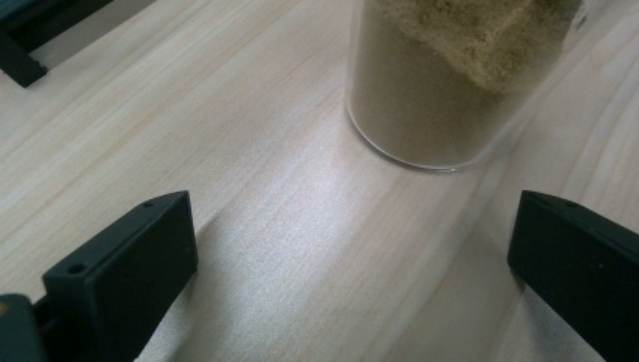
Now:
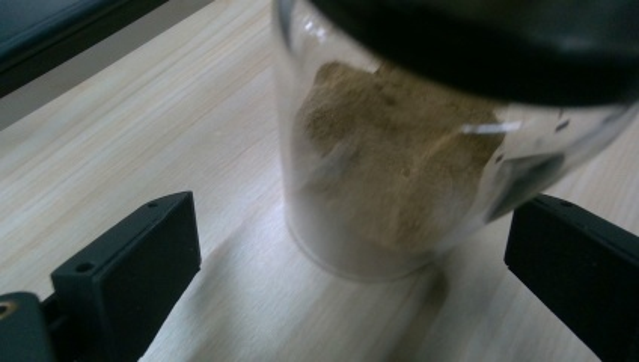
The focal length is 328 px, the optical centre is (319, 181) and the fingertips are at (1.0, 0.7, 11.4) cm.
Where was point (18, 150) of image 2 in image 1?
[80, 78]
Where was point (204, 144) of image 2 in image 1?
[257, 62]
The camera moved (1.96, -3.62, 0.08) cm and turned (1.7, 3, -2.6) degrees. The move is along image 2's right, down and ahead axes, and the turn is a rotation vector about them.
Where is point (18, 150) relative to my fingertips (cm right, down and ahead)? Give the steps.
Same point in image 1: (80, 78)
Lens distortion: small
Without the rotation = (80, 78) rotated by (-1.7, -3, 2.6) degrees = (60, 73)
Disparity in y = 73 - 150 = -77 px
Pixels from centre = 73 - 181 = -108 px
Depth = (focal length × move down - pixels from centre × move ahead) / disparity = (328 × (-3.62) - (-108) × 0.08) / (-77) = (-1187.36 - (-8.64)) / (-77) = -1178.72 / (-77) = 15.3 cm
Right of the camera ≈ -14.2 cm
Down from the camera ≈ -1.5 cm
From the fingertips = (right, down, depth) - fingertips = (-14.2, -1.5, 15.3) - (1.0, 0.7, 11.4) = (-15.2, -2.2, 3.9) cm
Between the fingers? no
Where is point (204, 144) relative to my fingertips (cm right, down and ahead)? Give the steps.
Same point in image 1: (257, 62)
Lens distortion: small
Without the rotation = (257, 62) rotated by (-1.7, -3, 2.6) degrees = (245, 69)
Disparity in y = 69 - 144 = -75 px
Pixels from centre = 69 - 181 = -112 px
Depth = (focal length × move down - pixels from centre × move ahead) / disparity = (328 × (-3.62) - (-112) × 0.08) / (-75) = (-1187.36 - (-8.96)) / (-75) = -1178.4 / (-75) = 15.7 cm
Right of the camera = (x - centre x) × depth / focal length = (204 - 319) × 15.7 / 328 = -5.5 cm
Down from the camera = (y - centre y) × depth / focal length = (144 - 181) × 15.7 / 328 = -1.8 cm
From the fingertips = (right, down, depth) - fingertips = (-5.5, -1.8, 15.7) - (1.0, 0.7, 11.4) = (-6.5, -2.5, 4.3) cm
Between the fingers? no
